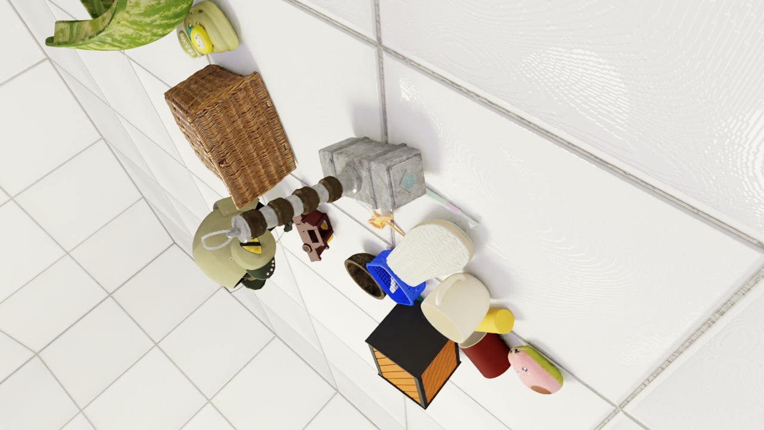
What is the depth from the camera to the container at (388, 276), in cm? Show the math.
Opposite edges: (374, 258), (417, 299)
Physical size parallel to the image plane ≈ 12.3 cm
Apparent size = √((417 - 374)² + (299 - 258)²) = 59 px
Focal length ≈ 550 px
Depth = focal length × physical size / apparent size = 550 × 12.3 / 59 = 114.7 cm
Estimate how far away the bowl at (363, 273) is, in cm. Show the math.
Opposite edges: (364, 252), (377, 299)
Physical size parallel to the image plane ≈ 10.9 cm
Apparent size = √((377 - 364)² + (299 - 252)²) = 49 px
Depth = focal length × physical size / apparent size = 550 × 10.9 / 49 = 122.3 cm
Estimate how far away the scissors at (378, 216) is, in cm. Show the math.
Opposite edges: (358, 202), (404, 236)
Physical size parallel to the image plane ≈ 11.0 cm
Apparent size = √((404 - 358)² + (236 - 202)²) = 57 px
Depth = focal length × physical size / apparent size = 550 × 11.0 / 57 = 106.1 cm
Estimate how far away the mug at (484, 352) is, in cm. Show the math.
Opposite edges: (472, 333), (505, 372)
Physical size parallel to the image plane ≈ 9.9 cm
Apparent size = √((505 - 472)² + (372 - 333)²) = 51 px
Depth = focal length × physical size / apparent size = 550 × 9.9 / 51 = 106.8 cm
